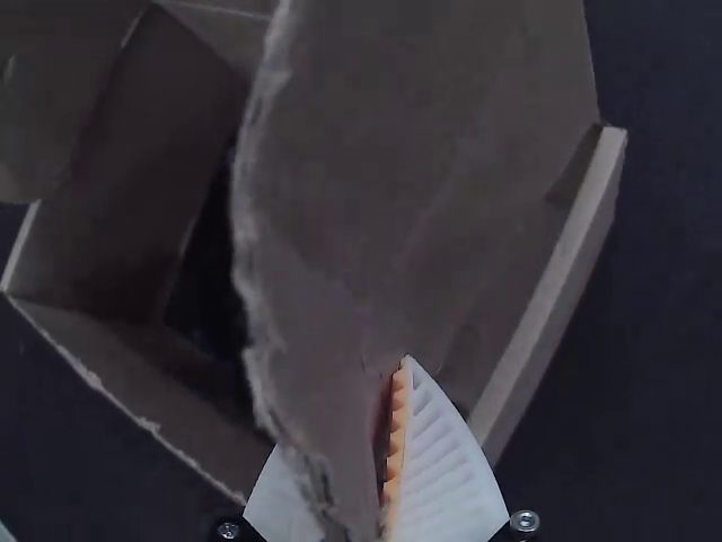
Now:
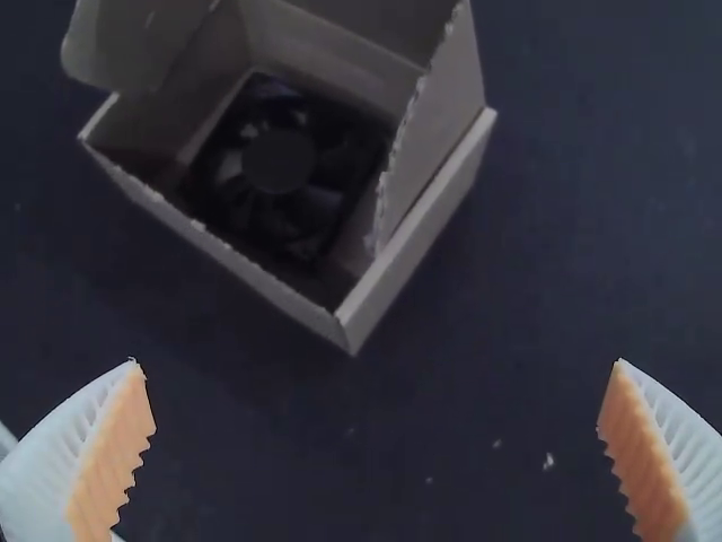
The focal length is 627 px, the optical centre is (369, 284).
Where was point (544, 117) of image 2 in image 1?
[694, 69]
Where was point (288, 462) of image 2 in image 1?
out of view
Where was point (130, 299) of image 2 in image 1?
[163, 455]
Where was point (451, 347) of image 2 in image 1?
[614, 477]
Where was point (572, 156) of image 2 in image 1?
out of view
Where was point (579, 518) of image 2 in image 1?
out of view
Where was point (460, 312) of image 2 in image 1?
[624, 421]
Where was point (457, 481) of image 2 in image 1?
out of view
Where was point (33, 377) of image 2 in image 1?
out of view
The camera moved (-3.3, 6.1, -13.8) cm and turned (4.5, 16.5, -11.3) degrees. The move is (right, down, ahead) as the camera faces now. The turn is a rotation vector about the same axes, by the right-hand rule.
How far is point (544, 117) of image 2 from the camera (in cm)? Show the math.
Match in image 1: (694, 69)
Lens distortion: too large to triangulate
Depth by eye ≈ 38.6 cm
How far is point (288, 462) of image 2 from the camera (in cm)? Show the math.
Match in image 1: out of view, so can't triangulate
Depth by eye ≈ 32.8 cm
